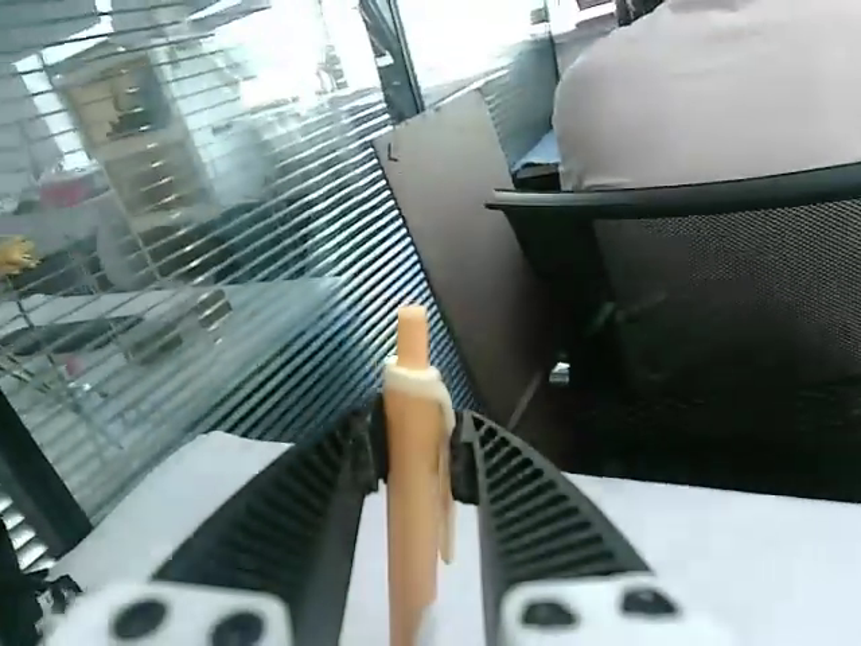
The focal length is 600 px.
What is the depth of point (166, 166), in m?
0.79
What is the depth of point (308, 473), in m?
0.10
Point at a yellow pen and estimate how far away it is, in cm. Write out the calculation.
Position in the image: (409, 525)
Endpoints: (416, 304), (425, 620)
Size in the image = √((425 − 416)² + (620 − 304)²) = 316 px
Physical size ≈ 7.9 cm
Distance = focal length × physical size ÷ size in the image = 600 × 7.9 ÷ 316 = 15.0 cm
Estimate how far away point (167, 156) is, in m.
0.79
